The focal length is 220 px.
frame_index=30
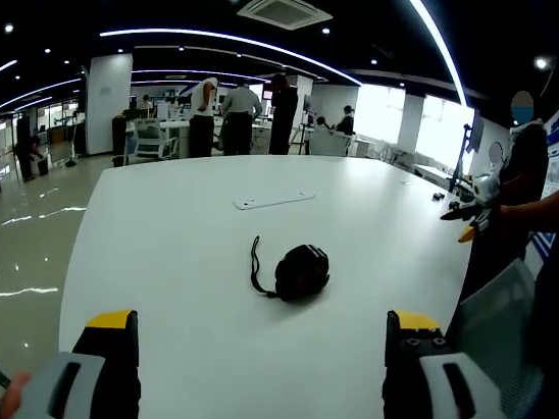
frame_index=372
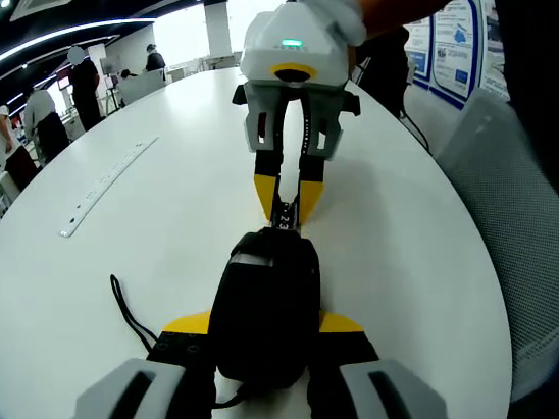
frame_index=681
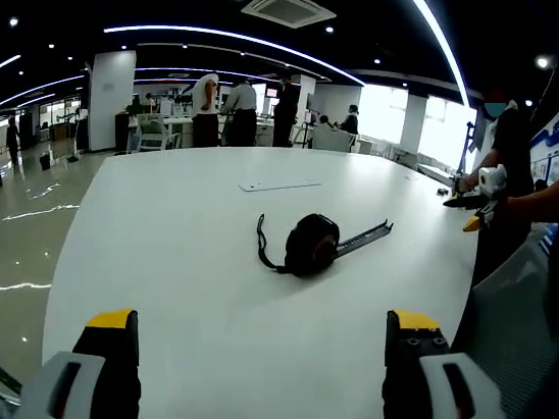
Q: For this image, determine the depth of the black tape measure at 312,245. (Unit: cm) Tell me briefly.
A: The black tape measure at 312,245 sits about 28.7 centimeters away.
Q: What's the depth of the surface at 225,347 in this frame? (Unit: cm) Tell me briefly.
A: That's 18.7 centimeters.
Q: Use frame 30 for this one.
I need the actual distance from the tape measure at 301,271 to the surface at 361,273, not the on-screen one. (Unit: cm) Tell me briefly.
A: Approximately 18.0 centimeters.
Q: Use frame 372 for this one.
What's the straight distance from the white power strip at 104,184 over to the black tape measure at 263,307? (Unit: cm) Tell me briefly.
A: Close to 37.5 centimeters.
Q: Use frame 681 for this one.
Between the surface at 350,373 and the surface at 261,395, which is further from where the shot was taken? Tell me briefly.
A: The more distant is the surface at 350,373.
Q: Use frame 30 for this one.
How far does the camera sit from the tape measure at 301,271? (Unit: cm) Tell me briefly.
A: Around 30.3 centimeters.
